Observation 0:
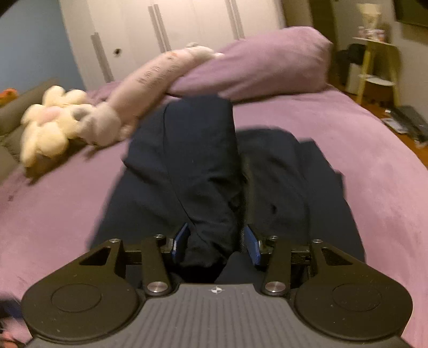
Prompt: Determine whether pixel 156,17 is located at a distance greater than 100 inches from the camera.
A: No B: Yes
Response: A: No

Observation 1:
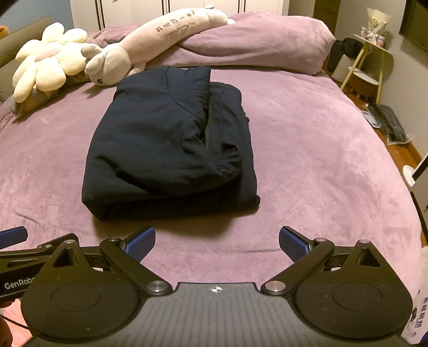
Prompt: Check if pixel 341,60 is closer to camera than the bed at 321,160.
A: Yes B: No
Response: B: No

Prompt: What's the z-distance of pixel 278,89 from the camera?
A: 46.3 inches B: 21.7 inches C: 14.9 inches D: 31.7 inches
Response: B: 21.7 inches

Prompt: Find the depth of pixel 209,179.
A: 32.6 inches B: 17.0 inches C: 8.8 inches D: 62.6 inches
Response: C: 8.8 inches

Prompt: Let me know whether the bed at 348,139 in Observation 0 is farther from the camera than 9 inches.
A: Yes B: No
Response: A: Yes

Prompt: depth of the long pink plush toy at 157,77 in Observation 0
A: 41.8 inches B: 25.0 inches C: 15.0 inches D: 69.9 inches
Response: B: 25.0 inches

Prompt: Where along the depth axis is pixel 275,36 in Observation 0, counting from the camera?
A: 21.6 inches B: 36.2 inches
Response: A: 21.6 inches

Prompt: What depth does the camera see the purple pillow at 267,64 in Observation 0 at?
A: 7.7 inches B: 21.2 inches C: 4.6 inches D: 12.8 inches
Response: B: 21.2 inches

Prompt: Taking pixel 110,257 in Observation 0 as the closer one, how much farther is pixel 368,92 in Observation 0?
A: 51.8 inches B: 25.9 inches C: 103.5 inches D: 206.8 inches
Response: A: 51.8 inches

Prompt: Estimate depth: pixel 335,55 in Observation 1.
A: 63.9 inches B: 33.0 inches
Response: A: 63.9 inches

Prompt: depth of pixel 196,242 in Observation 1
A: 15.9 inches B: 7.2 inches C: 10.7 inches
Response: C: 10.7 inches

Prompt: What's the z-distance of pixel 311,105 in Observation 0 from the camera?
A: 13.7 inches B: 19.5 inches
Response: B: 19.5 inches

